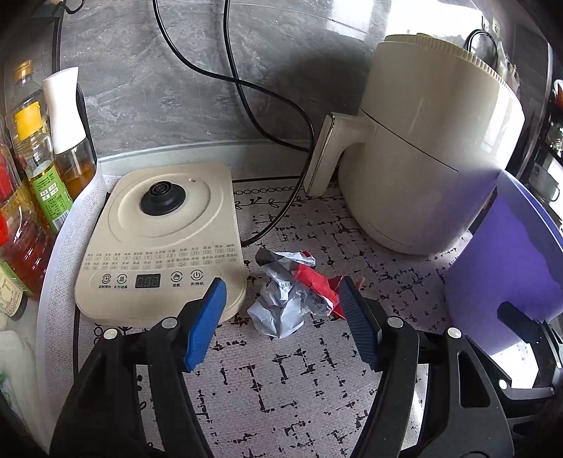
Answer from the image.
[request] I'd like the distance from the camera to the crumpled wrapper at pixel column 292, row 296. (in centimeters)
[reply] Maybe 15.1 cm.
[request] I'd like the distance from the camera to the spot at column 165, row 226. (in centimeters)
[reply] Maybe 19.9 cm.
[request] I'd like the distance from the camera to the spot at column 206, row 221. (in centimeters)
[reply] Maybe 21.0 cm.
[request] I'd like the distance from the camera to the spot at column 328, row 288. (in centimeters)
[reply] Maybe 15.0 cm.
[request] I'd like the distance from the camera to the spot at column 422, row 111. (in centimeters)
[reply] Maybe 15.0 cm.
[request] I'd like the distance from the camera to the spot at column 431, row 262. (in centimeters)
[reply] Maybe 25.0 cm.
